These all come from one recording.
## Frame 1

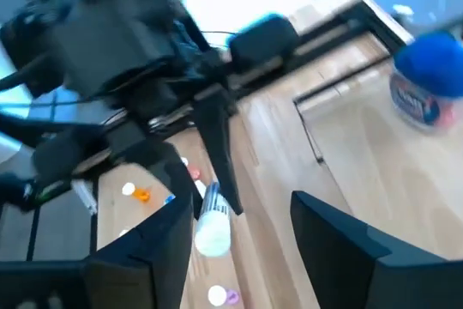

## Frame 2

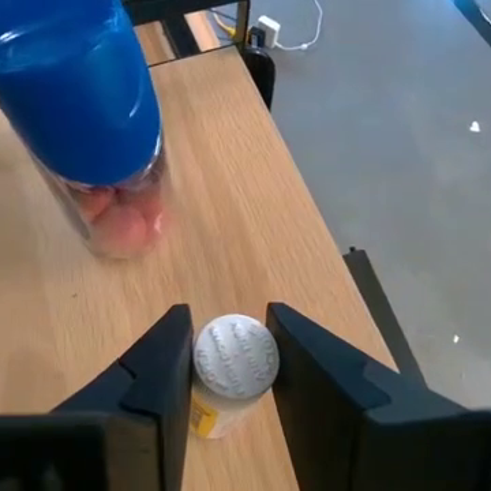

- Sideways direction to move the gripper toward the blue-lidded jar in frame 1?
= right
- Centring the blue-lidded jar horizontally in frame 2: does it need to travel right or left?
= right
